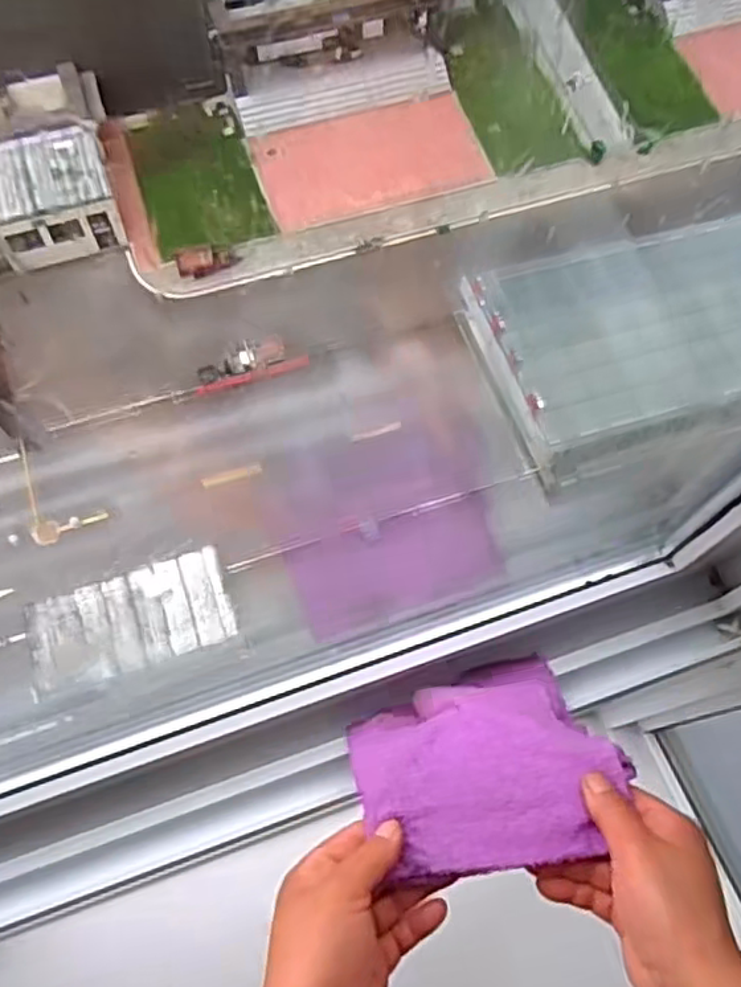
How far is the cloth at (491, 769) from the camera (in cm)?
50.5
